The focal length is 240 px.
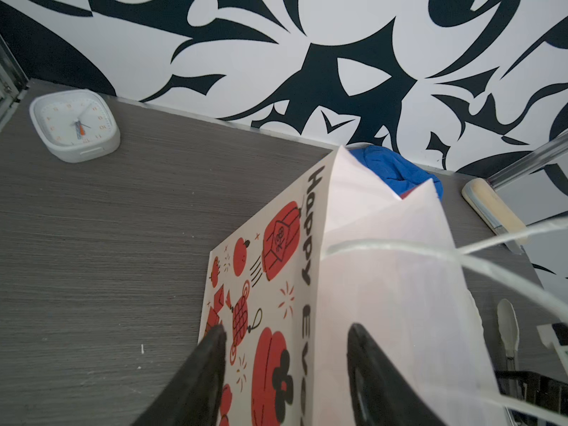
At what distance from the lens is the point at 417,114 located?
532mm

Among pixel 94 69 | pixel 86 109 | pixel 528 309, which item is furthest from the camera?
pixel 528 309

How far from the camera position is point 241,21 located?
364 mm

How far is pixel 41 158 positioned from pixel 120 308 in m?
0.242

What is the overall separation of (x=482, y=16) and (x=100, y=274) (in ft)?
2.226

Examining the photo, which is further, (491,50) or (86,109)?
(491,50)

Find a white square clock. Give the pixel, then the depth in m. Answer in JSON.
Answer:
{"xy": [75, 125], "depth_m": 0.345}

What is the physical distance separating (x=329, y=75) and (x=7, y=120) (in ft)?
1.720

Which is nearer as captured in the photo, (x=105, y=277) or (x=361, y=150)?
(x=105, y=277)

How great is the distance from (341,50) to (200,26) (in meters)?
0.237

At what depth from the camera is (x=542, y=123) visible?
0.567m

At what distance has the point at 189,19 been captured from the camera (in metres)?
0.356

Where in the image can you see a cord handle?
(489,273)

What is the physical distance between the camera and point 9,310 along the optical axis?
0.897 ft

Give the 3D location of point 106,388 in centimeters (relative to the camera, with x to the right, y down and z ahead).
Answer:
(-19.7, 18.2, 27.3)

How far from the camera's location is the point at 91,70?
16.25 inches

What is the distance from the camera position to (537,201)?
65.8 centimetres

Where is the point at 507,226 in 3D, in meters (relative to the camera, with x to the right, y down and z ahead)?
(0.549, 0.030, 0.583)

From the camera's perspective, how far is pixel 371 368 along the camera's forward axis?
0.066 meters
